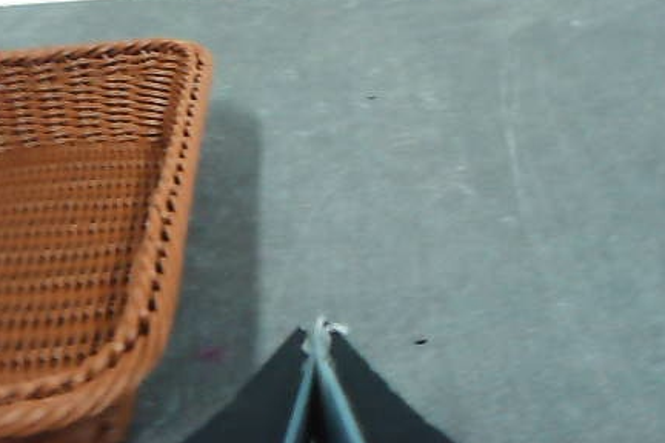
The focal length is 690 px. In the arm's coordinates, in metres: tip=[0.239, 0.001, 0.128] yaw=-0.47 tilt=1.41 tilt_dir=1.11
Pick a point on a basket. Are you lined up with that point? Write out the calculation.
Basket: at (8, 188)
Going straight down, the gripper lands: below the picture
Gap right in the picture ≈ -0.182 m
Gap up in the picture ≈ 0.250 m
Picture right, in the arm's axes = (cos(yaw), sin(yaw)) = (cos(-0.47), sin(-0.47)) = (0.892, -0.453)
Picture up, in the arm's axes = (-sin(yaw), cos(yaw)) = (0.453, 0.892)
Move = gap right × picture right + gap up × picture up = -0.182 × (0.892, -0.453) + 0.250 × (0.453, 0.892) = (-0.049, 0.305) m
New position = tip + move = (0.239, 0.001) + (-0.049, 0.305) = (0.190, 0.306) m
Length of the move = √((-0.049)² + 0.305²) = 0.309 m
Lined up (within 0.02 m)? 0.309 ≥ 0.02, so no
